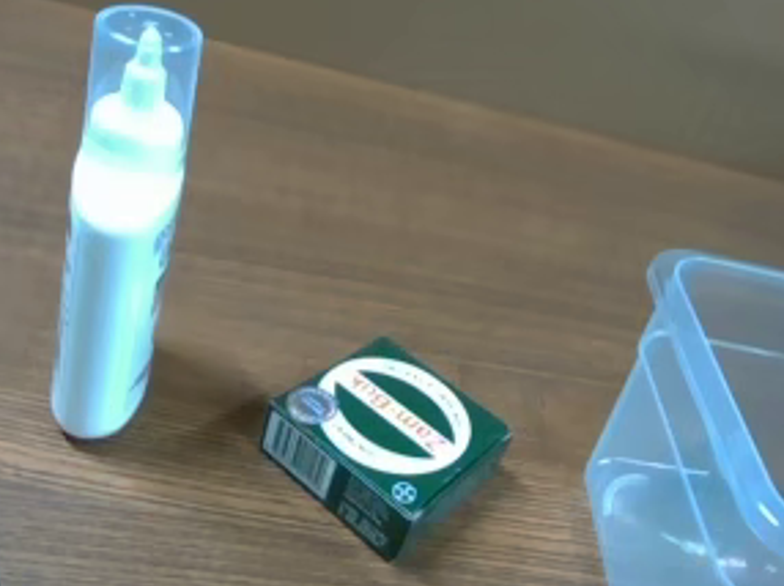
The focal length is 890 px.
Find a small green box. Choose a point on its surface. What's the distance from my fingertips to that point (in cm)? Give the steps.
Where the fingertips would meet: at (409, 543), depth ~ 9.5 cm
Small green box: at (382, 442), depth ~ 29.7 cm
Forward = object depth - fingertip depth = 29.7 - 9.5 = 20.2 cm
Right of the fingertips ~ -1.1 cm
Down from the fingertips ~ 3.7 cm
Distance = sqrt(forward**2 + right**2 + down**2) = sqrt(20.2**2 + (-1.1)**2 + 3.7**2) = 20.6 cm
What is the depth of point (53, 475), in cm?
28.2
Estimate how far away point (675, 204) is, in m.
0.576
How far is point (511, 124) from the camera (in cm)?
60.9
